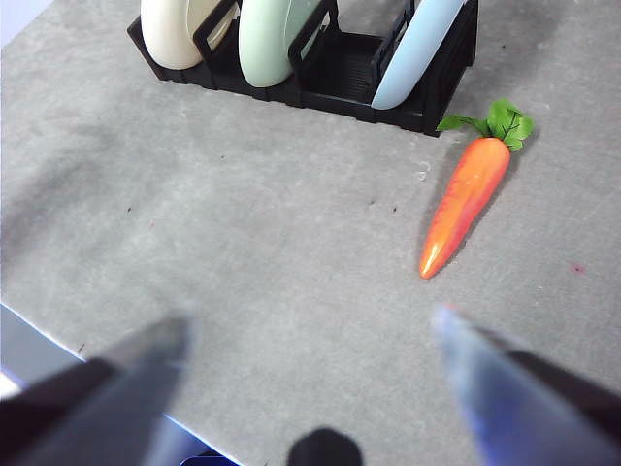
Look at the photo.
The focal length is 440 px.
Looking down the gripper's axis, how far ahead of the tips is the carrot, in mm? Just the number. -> 260
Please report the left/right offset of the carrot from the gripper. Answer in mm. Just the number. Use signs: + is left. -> -143
